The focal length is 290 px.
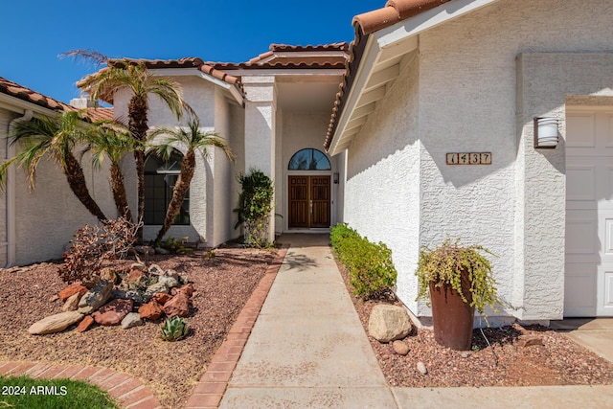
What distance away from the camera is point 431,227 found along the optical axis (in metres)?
3.64

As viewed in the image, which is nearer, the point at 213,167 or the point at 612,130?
the point at 612,130

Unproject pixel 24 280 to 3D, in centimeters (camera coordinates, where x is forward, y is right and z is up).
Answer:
(509, -502, -135)

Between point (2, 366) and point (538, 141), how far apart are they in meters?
6.55

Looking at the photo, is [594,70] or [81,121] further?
[81,121]

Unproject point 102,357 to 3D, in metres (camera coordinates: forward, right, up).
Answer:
(3.25, -2.31, -1.74)

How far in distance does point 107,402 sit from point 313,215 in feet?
38.8

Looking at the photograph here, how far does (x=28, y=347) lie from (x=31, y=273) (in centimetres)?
283

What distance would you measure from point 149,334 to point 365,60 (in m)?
4.52

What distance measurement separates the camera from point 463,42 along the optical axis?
3.57m

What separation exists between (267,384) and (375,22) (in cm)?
379

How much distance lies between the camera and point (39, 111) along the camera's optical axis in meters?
6.41

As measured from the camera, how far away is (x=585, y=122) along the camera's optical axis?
3865 millimetres

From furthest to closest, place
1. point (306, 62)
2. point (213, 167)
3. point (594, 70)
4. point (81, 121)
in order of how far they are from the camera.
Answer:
point (306, 62), point (213, 167), point (81, 121), point (594, 70)

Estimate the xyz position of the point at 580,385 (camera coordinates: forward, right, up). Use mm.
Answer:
(2748, 2636, -1739)

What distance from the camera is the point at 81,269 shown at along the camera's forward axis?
4.36 m

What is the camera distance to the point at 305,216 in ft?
46.4

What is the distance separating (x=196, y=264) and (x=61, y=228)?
3746 mm

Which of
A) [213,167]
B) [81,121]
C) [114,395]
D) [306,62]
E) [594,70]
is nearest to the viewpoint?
[114,395]

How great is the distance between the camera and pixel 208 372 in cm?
298

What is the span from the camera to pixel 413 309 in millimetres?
3783

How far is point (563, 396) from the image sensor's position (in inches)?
103

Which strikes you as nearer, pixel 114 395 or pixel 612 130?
pixel 114 395
